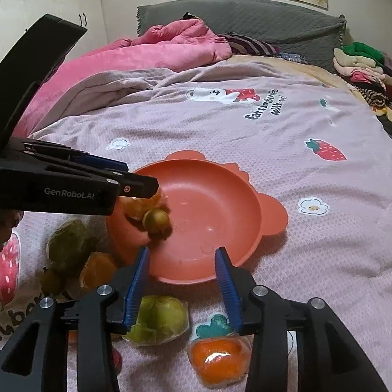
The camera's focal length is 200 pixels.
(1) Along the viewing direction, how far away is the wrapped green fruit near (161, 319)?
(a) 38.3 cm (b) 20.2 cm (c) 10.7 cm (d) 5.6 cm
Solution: (c) 10.7 cm
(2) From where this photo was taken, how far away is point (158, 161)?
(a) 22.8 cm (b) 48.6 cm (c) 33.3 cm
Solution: (a) 22.8 cm
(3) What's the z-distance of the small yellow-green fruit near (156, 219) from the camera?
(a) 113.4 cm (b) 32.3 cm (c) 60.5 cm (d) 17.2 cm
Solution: (d) 17.2 cm
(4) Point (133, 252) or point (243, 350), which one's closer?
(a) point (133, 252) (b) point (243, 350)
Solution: (b) point (243, 350)
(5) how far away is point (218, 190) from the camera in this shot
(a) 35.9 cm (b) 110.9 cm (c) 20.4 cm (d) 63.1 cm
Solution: (c) 20.4 cm
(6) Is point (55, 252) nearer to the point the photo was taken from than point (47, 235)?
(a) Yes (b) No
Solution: (a) Yes
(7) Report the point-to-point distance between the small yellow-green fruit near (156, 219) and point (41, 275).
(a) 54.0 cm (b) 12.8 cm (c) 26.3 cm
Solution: (b) 12.8 cm
